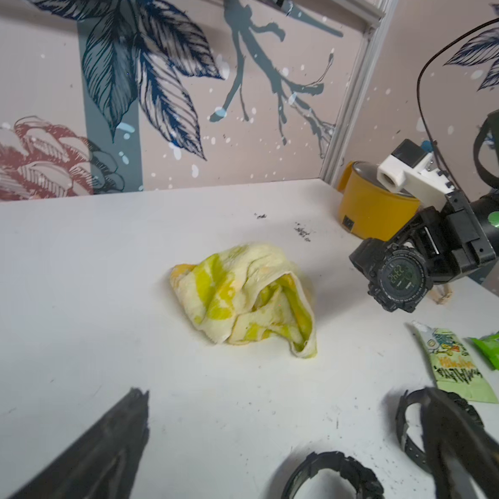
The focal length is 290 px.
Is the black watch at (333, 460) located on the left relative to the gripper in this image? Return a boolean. False
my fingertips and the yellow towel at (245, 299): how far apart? 26.0 cm.
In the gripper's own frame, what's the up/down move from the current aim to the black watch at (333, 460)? Down: 17.9 cm.
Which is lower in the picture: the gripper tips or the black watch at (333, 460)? The black watch at (333, 460).
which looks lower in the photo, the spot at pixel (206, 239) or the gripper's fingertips The gripper's fingertips.
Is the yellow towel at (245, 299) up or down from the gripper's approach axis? Down.
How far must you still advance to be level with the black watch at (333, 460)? 7.4 cm.
